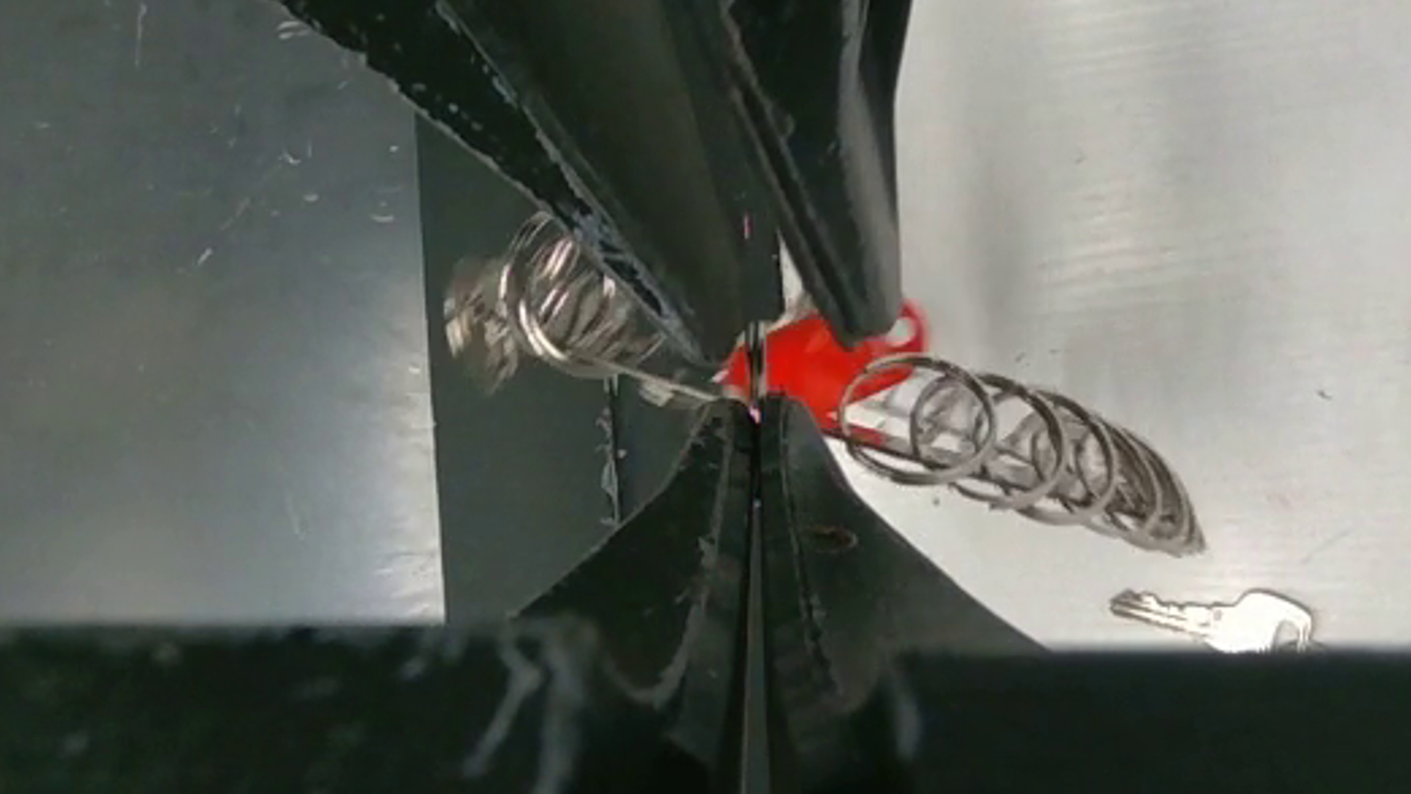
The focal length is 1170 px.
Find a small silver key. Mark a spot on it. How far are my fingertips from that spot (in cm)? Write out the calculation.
Where the fingertips would meet: pixel (758, 426), depth ≈ 14.9 cm
Small silver key: pixel (1266, 621), depth ≈ 32.3 cm
Ahead = object depth - fingertip depth = 32.3 - 14.9 = 17.4 cm
Right of the fingertips ≈ 14.0 cm
Down from the fingertips ≈ 7.5 cm
Straight-line distance = √(ahead² + right² + down²) = √(17.4² + 14.0² + 7.5²) = 23.6 cm
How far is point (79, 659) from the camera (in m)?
0.033
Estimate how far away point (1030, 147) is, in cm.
34.8
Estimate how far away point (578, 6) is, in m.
0.113
